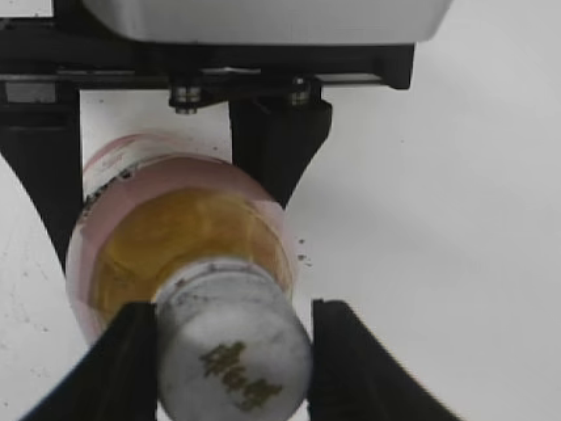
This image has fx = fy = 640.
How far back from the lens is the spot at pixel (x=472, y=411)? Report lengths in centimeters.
41.9 cm
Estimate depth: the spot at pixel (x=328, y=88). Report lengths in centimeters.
34.6 cm
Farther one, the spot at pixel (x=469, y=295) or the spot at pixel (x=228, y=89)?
the spot at pixel (x=469, y=295)
